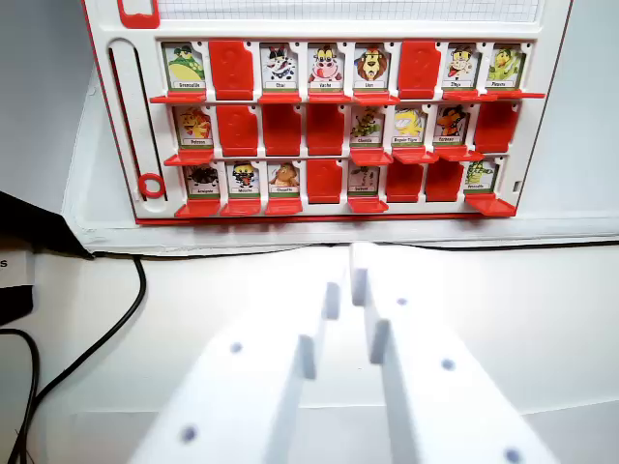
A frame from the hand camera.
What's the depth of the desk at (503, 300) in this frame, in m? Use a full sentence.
From where the picture was taken, the desk at (503, 300) is about 0.275 m away.
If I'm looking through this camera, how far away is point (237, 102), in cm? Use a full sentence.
The distance from the camera to point (237, 102) is 23.5 cm.
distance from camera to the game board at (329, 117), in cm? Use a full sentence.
In camera coordinates, the game board at (329, 117) has a depth of 24.3 cm.
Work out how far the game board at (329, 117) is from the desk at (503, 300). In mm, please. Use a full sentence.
A string stretched from the game board at (329, 117) to the desk at (503, 300) would measure 204 mm.
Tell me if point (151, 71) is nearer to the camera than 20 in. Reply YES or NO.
YES
